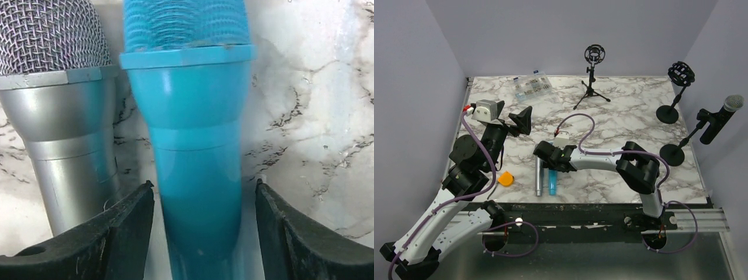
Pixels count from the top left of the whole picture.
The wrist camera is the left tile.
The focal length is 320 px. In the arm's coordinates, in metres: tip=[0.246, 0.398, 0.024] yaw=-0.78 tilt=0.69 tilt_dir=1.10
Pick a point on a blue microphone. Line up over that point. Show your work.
Blue microphone: at (196, 141)
Spot straight below the gripper: (204, 193)
Error right in the image ≈ 0.007 m (as if seen from straight overhead; perspective puts the point's pixel left of the landing spot)
Error up in the image ≈ 0.030 m
Image right, in the arm's axes = (cos(yaw), sin(yaw)) = (cos(-0.78), sin(-0.78)) = (0.711, -0.703)
Image up, in the arm's axes = (-sin(yaw), cos(yaw)) = (0.703, 0.711)
Move = error right × image right + error up × image up = 0.007 × (0.711, -0.703) + 0.030 × (0.703, 0.711) = (0.026, 0.016) m
New position = tip + move = (0.246, 0.398) + (0.026, 0.016) = (0.272, 0.414) m
Length of the move = √(0.026² + 0.016²) = 0.031 m
Lined up before moving (within 0.02 m)? 0.031 ≥ 0.02, so no
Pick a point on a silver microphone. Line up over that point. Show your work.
Silver microphone: at (58, 117)
Spot straight below the gripper: (204, 193)
Error right in the image ≈ -0.047 m
Error up in the image ≈ 0.039 m
Image right, in the arm's axes = (cos(yaw), sin(yaw)) = (cos(-0.78), sin(-0.78)) = (0.711, -0.703)
Image up, in the arm's axes = (-sin(yaw), cos(yaw)) = (0.703, 0.711)
Move = error right × image right + error up × image up = -0.047 × (0.711, -0.703) + 0.039 × (0.703, 0.711) = (-0.006, 0.061) m
New position = tip + move = (0.246, 0.398) + (-0.006, 0.061) = (0.240, 0.459) m
Length of the move = √((-0.006)² + 0.061²) = 0.061 m
Lined up before moving (within 0.02 m)? 0.061 ≥ 0.02, so no
